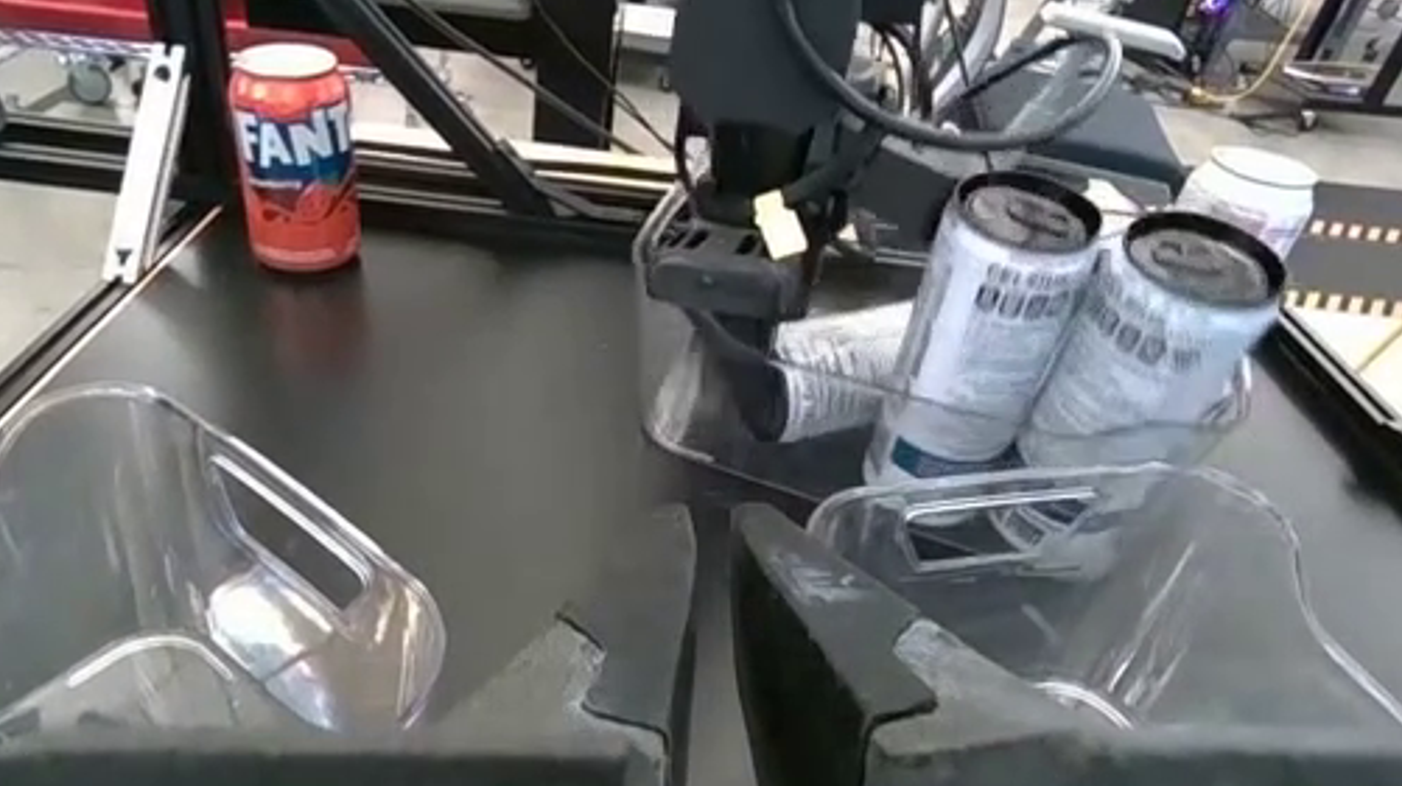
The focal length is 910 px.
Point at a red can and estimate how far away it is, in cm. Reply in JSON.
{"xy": [286, 90], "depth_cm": 49.3}
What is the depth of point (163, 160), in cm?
54.9
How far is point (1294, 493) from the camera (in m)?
0.484
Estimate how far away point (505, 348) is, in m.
0.517
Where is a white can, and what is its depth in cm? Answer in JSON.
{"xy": [1252, 188], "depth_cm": 51.1}
